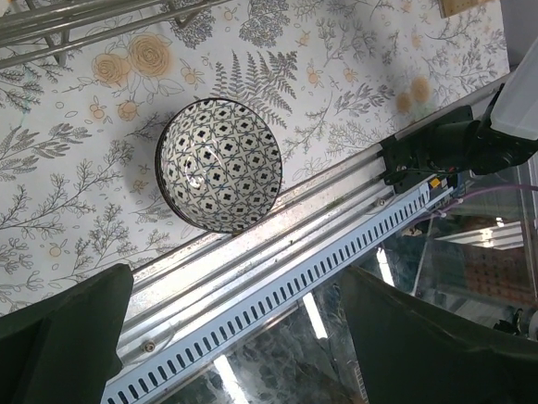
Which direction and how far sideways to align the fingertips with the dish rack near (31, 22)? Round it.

left: 4in

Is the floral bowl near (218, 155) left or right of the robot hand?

left

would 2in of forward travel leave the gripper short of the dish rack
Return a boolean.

true

